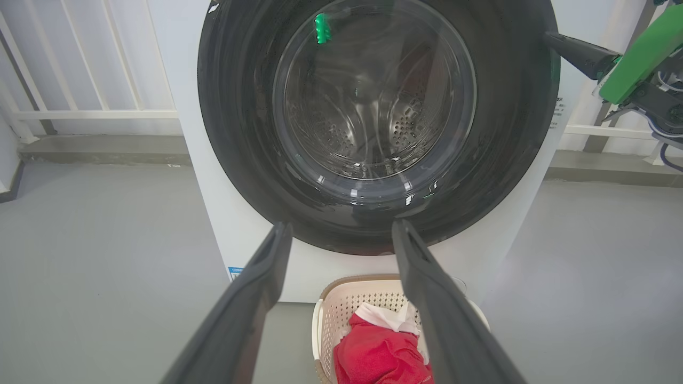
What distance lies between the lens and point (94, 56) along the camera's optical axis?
3.574 ft

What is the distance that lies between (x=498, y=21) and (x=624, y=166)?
1534 mm

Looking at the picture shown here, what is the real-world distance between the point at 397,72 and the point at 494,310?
0.602 meters

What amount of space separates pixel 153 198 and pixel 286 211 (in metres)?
0.877

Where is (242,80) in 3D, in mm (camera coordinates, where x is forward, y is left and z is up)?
(341, 128, 137)

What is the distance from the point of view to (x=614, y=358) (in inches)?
20.16

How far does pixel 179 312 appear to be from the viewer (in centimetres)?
61.1

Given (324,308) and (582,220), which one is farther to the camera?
(582,220)

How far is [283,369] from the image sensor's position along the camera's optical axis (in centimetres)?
50.1

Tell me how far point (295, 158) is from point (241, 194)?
0.345 ft

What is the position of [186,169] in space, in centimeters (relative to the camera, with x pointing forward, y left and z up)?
(120.4, 71.2, 7.0)

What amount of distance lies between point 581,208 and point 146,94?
194.1 centimetres

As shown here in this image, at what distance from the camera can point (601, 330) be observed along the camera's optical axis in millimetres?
569

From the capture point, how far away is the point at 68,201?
1.008 m

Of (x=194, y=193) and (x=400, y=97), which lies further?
(x=194, y=193)

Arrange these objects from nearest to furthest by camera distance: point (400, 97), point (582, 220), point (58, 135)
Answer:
point (400, 97)
point (582, 220)
point (58, 135)

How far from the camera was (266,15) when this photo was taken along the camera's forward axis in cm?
29.6

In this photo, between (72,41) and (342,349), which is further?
(72,41)

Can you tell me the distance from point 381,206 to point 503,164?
197 mm

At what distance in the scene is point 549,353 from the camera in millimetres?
530

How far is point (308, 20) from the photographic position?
321 mm

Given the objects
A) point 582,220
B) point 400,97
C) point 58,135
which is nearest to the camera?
point 400,97

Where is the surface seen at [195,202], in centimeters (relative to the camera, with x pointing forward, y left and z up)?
(98.9, 54.9, -6.9)
